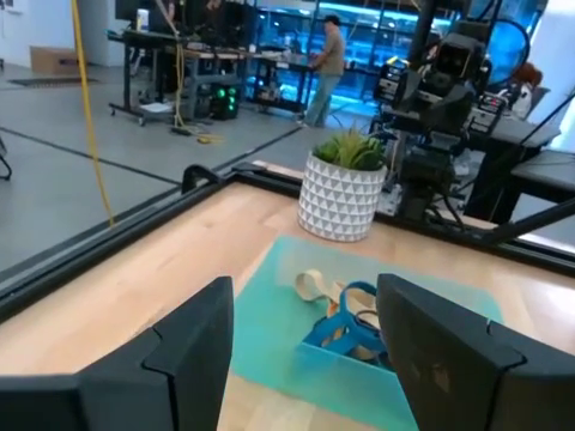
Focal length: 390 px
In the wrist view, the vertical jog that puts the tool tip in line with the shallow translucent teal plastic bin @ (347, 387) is 18.6 cm down.
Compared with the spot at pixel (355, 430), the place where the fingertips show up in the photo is higher.
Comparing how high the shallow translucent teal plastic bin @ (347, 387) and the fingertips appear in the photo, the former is lower.
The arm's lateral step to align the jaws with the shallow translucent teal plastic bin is 5.7 cm to the right.
